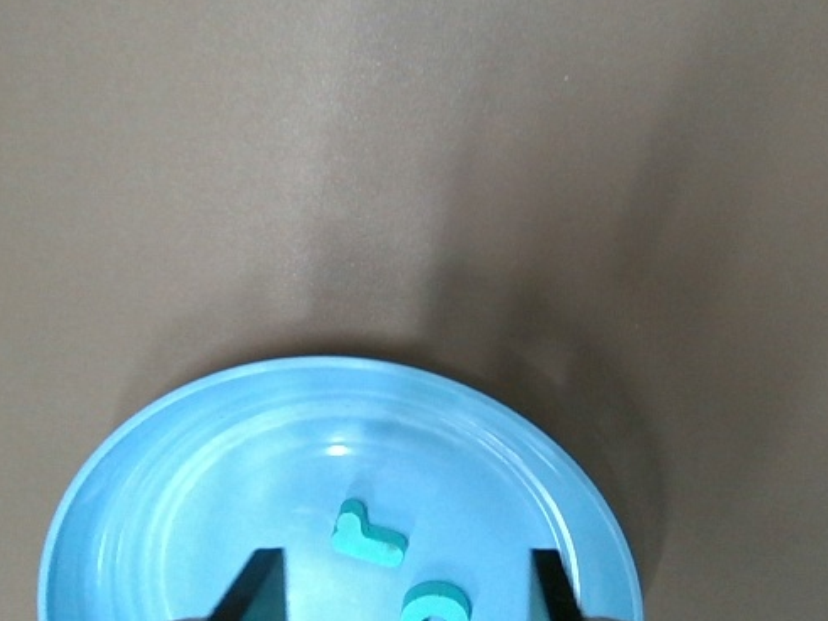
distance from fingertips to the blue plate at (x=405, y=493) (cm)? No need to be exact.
approximately 5 centimeters
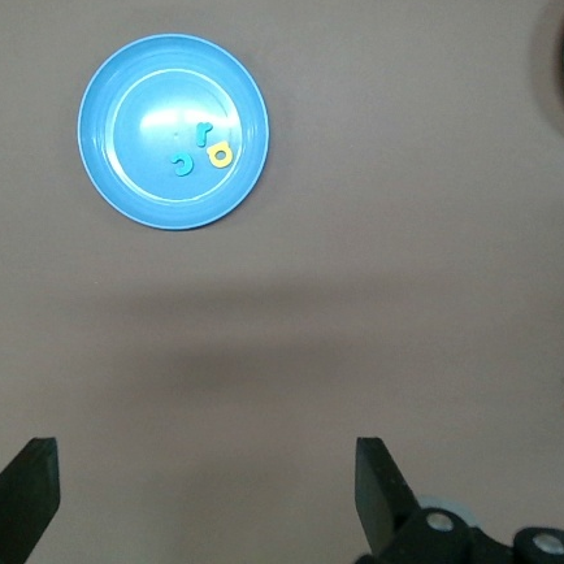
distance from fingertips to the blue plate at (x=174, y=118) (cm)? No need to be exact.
approximately 43 centimeters
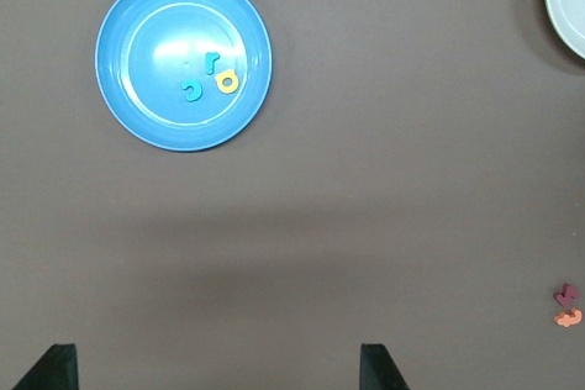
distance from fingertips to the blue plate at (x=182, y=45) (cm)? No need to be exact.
approximately 44 centimeters
